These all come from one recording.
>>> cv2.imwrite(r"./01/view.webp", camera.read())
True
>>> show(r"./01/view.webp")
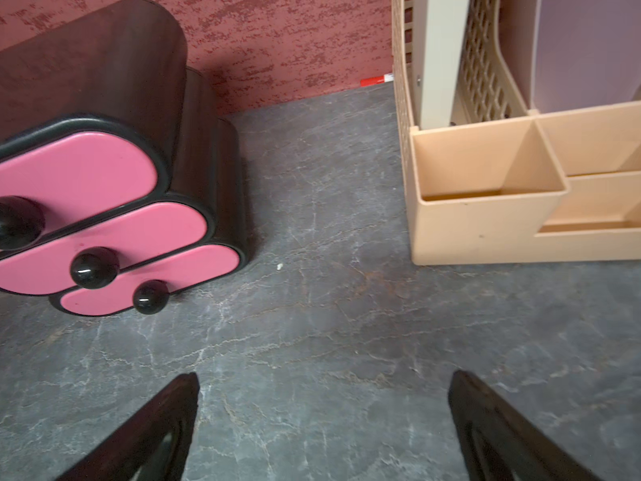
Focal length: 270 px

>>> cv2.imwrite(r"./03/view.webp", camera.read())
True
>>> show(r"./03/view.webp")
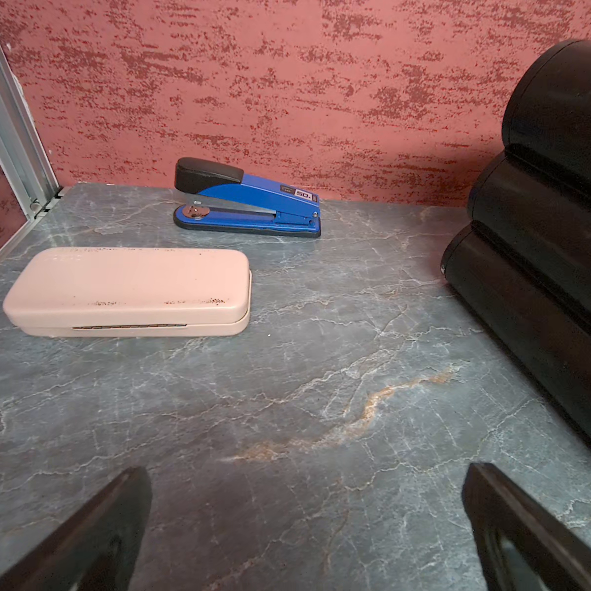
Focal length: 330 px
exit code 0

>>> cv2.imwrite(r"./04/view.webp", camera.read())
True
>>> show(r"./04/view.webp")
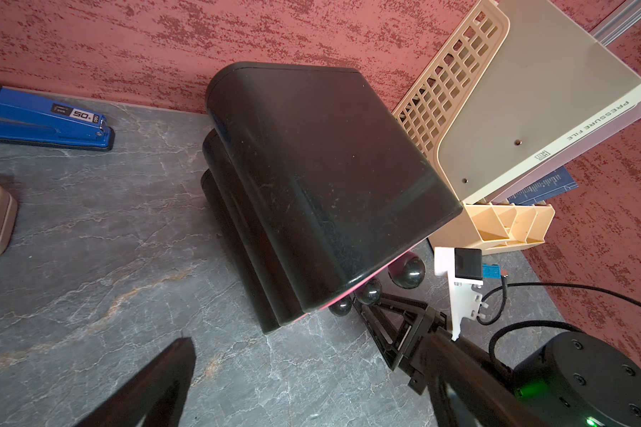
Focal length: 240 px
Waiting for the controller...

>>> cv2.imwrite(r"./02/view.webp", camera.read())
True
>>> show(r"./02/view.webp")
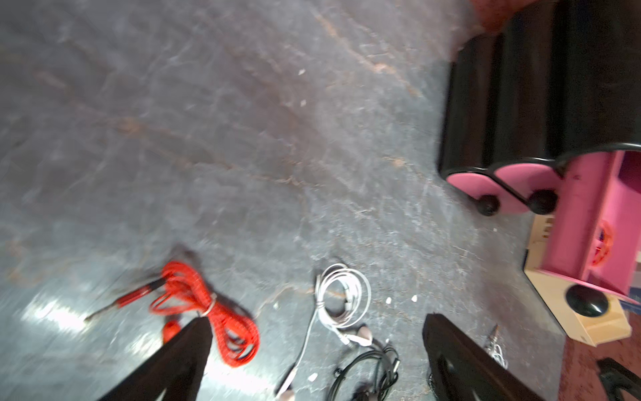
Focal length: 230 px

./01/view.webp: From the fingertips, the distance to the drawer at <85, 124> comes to 17.9cm.
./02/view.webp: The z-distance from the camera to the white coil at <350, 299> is 23.8cm.
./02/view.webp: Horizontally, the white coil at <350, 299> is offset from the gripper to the right.
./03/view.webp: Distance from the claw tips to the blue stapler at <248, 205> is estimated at 29.3cm.
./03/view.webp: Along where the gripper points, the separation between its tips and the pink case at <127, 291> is 15.2cm.
